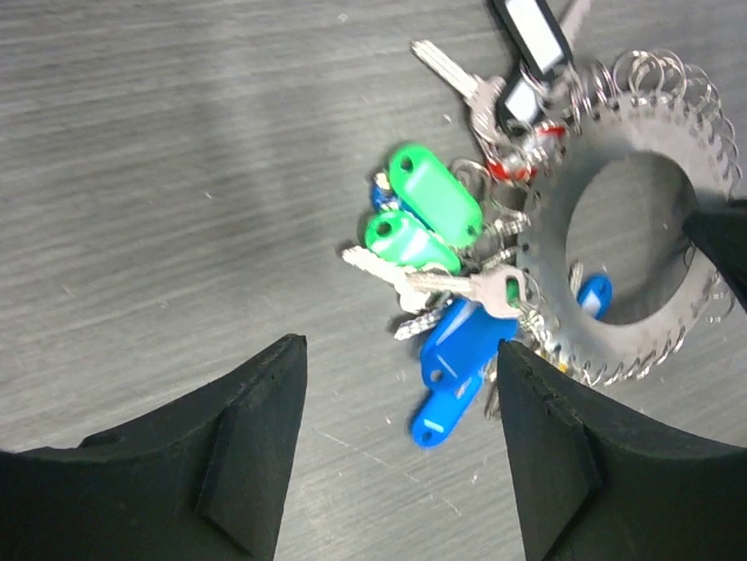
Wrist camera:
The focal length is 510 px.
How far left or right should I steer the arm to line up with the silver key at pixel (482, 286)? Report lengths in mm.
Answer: right by 34mm
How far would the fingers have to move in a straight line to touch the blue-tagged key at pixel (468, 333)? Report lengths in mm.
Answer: 79mm
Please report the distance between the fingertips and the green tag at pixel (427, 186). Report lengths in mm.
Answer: 71mm
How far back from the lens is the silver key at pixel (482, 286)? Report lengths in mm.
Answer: 213mm
